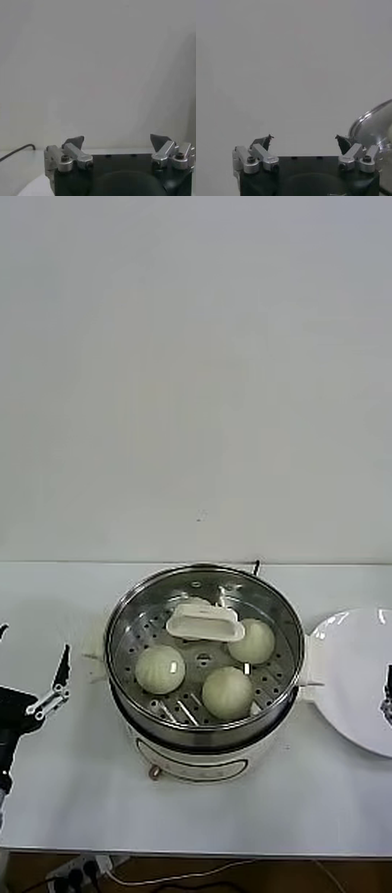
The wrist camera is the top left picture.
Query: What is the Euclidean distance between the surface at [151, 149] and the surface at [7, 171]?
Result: I'd say 0.443m.
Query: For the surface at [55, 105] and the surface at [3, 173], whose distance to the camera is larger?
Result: The surface at [55, 105] sits farther back.
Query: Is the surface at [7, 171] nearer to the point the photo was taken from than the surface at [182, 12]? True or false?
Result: True
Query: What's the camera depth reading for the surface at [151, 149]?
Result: Roughly 0.602m from the viewpoint.
